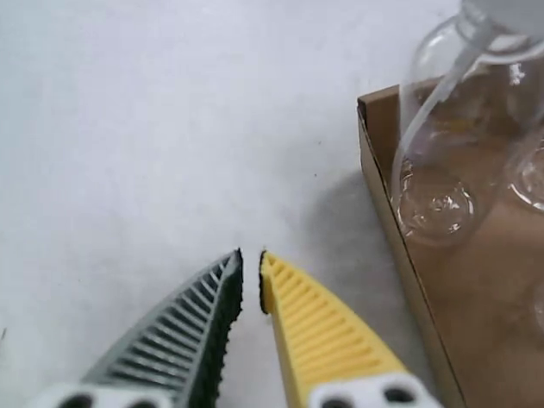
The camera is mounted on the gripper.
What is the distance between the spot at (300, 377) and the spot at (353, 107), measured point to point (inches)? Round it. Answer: 7in
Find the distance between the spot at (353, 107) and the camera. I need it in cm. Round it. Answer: 22cm
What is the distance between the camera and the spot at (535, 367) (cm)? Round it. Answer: 15cm
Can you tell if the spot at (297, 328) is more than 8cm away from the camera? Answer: Yes
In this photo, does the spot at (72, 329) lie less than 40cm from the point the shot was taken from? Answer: Yes
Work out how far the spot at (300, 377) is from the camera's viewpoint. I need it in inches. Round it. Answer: 3in
